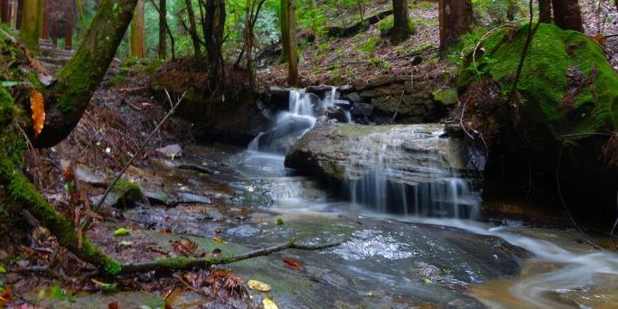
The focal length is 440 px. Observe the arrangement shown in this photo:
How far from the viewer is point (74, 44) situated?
97.9 ft

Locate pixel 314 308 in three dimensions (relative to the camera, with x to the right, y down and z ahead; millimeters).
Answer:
(36, 952, 2711)

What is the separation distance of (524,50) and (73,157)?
5.66 m

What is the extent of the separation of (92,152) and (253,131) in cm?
451

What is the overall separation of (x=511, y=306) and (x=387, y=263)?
1204 millimetres

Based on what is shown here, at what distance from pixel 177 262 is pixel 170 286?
0.15 metres

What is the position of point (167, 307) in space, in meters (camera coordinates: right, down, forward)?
(-0.73, 0.79, 2.27)

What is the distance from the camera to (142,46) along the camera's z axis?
14750 mm

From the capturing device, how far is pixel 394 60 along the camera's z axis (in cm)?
1209

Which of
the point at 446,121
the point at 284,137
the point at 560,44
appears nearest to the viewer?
the point at 560,44

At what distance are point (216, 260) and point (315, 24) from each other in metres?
17.3

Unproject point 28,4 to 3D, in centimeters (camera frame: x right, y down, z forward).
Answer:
(-537, -286, 840)

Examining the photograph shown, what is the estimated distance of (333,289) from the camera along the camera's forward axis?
3.23 m

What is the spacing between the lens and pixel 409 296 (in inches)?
134

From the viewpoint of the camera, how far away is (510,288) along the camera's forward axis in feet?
13.3

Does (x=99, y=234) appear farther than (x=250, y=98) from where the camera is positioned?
No

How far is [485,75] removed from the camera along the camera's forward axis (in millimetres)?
6461

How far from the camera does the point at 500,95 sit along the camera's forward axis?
20.4 ft

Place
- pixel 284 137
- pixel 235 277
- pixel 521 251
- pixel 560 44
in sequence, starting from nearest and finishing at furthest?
1. pixel 235 277
2. pixel 521 251
3. pixel 560 44
4. pixel 284 137

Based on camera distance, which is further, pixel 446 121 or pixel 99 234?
pixel 446 121

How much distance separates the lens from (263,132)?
1034 centimetres

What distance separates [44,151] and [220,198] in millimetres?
2340

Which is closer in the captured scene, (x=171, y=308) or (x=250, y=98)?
(x=171, y=308)
